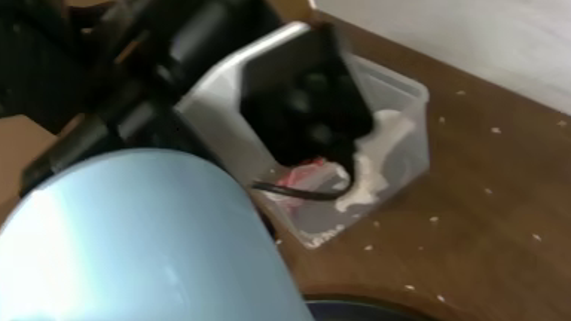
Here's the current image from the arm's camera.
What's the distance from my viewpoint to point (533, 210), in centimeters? 46.9 centimeters, roughly.
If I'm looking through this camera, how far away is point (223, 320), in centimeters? 8.5 centimeters, roughly.
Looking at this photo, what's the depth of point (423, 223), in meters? The camera is 0.495 meters from point (423, 223).
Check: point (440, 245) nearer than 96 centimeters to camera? Yes
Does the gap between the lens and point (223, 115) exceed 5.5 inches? Yes
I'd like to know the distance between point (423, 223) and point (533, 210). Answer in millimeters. They're about 95 millimeters apart.
